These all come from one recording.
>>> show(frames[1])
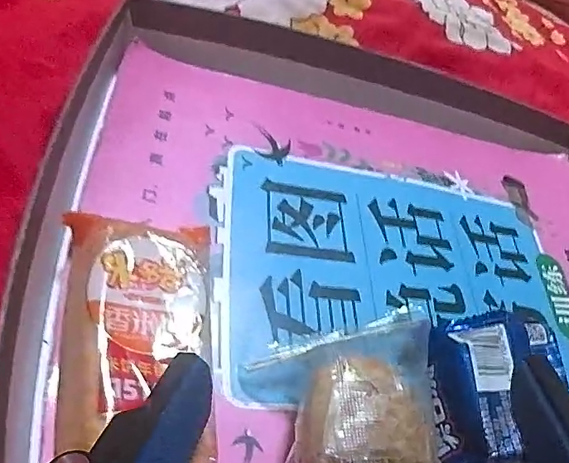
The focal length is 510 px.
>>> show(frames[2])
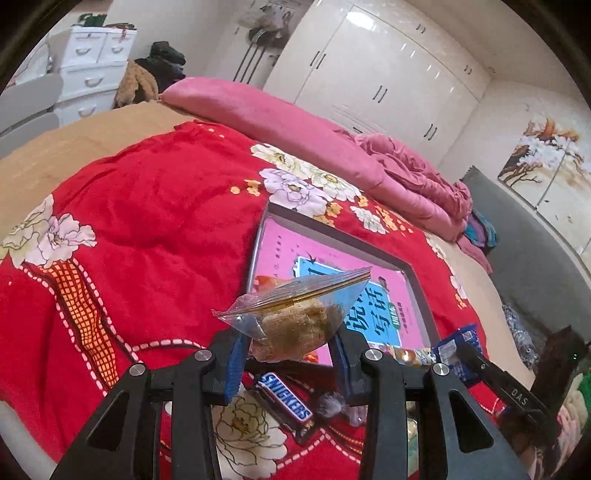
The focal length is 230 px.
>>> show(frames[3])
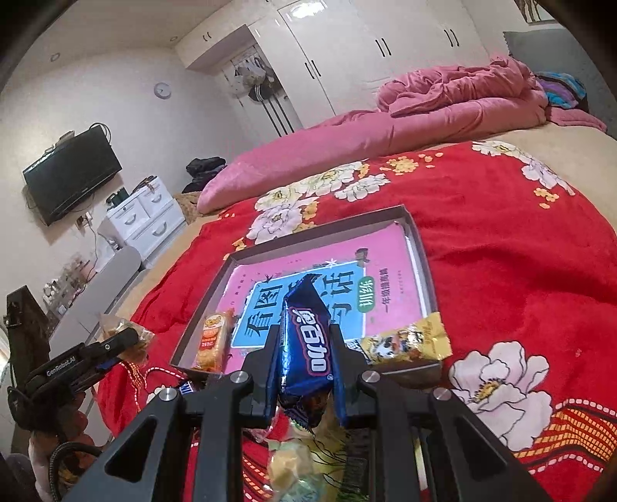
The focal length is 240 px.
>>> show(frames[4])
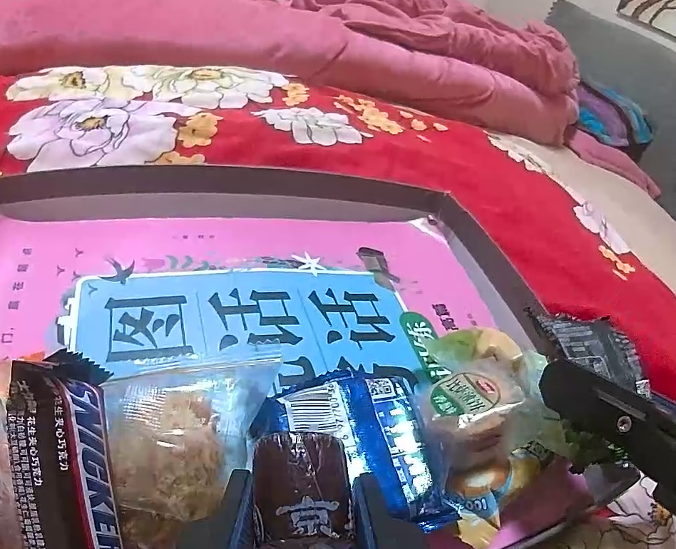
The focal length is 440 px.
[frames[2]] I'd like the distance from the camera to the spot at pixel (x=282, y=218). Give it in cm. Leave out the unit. 34.5
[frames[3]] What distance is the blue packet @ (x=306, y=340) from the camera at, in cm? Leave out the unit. 9.8
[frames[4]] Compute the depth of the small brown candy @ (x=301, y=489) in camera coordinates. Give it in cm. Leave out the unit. 9.7
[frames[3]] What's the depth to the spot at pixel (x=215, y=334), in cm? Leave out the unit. 27.1
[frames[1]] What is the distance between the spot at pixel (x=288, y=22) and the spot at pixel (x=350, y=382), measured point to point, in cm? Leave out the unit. 24.3
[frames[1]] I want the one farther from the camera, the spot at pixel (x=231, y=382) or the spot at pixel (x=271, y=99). spot at pixel (x=271, y=99)
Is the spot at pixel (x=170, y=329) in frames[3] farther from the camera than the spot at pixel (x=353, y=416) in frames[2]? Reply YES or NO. YES.
